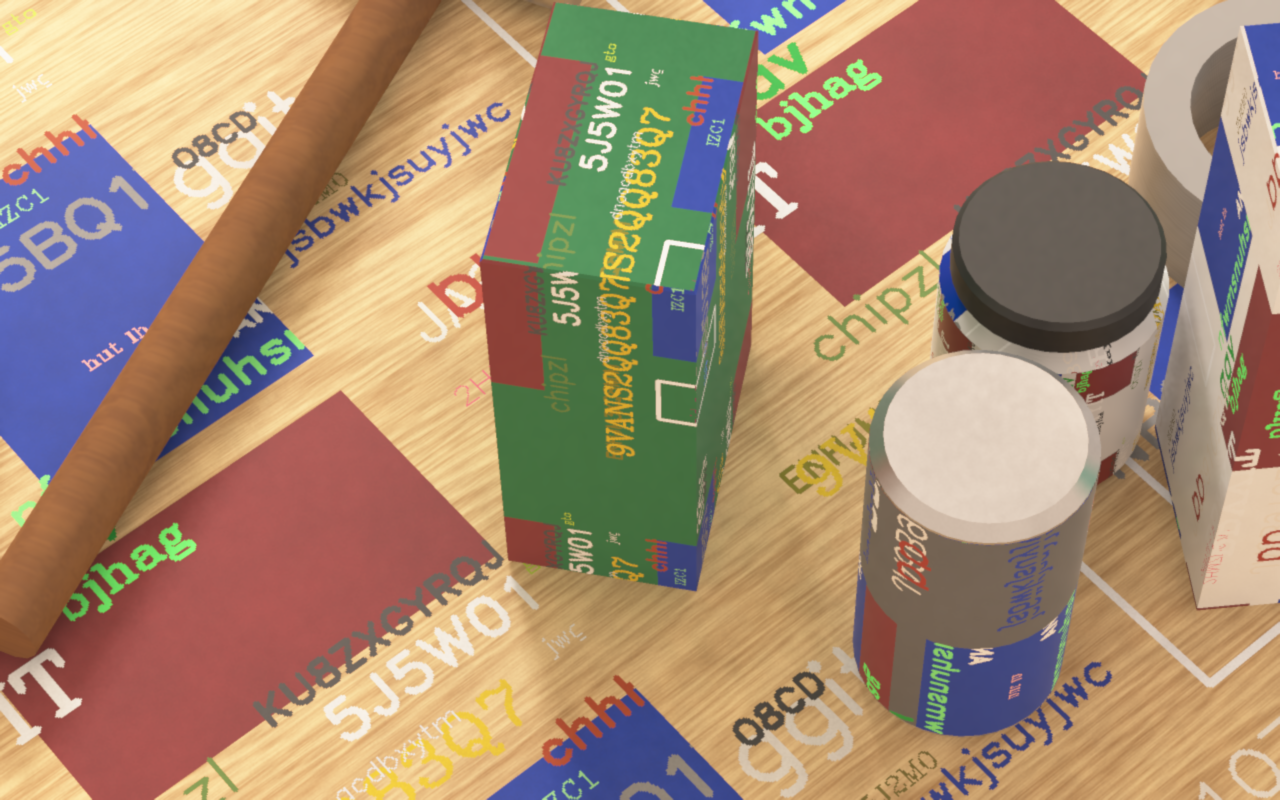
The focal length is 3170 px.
The jar at pixel (1061,287) is at a depth of 96 centimeters.
Between the jar at pixel (1061,287) and the box at pixel (623,292), the distance is 15 centimeters.
The camera sees the box at pixel (623,292) at a depth of 89 centimeters.
The depth at the can at pixel (972,540) is 88 centimeters.
Point (1112,484) lies at roughly 103 centimeters from the camera.
Looking through the camera, point (671,525) is about 98 centimeters away.
The camera sees point (1206,327) at a depth of 95 centimeters.
